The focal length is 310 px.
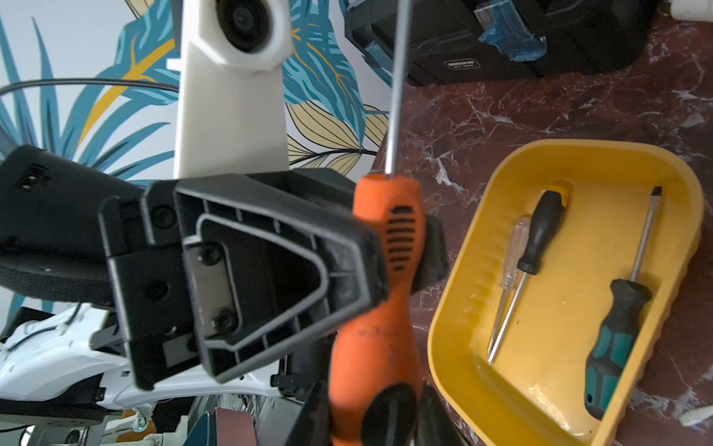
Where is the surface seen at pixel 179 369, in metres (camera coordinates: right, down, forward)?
(-0.063, 0.050, 0.119)

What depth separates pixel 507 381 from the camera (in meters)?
0.306

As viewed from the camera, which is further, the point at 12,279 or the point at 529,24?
the point at 529,24

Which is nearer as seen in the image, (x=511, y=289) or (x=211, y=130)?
(x=211, y=130)

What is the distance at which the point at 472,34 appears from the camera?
1.078 feet

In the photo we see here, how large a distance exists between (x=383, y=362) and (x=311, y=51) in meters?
0.659

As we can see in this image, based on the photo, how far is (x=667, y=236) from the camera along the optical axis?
230mm

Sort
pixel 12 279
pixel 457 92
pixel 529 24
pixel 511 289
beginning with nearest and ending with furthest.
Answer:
pixel 12 279, pixel 529 24, pixel 511 289, pixel 457 92

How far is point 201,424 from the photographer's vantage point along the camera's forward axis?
0.777 meters

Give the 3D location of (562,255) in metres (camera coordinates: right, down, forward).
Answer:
(0.203, 0.030, 0.294)

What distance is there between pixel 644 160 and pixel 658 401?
166 mm

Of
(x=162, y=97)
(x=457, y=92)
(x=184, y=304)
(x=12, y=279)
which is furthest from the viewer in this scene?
(x=162, y=97)

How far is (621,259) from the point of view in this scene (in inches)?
9.93

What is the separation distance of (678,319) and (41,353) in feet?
1.676

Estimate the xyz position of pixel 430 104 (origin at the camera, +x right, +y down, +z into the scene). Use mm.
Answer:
(136, -199, 559)

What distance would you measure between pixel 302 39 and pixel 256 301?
62.4cm

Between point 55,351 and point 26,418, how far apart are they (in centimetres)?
11.8

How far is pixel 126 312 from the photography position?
0.364 feet

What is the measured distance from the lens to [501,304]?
1.081 ft

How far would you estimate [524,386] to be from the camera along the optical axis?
29.0 cm

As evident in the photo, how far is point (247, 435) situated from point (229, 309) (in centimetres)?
75.9

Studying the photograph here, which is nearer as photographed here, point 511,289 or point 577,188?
point 577,188

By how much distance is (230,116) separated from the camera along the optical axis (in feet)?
0.426
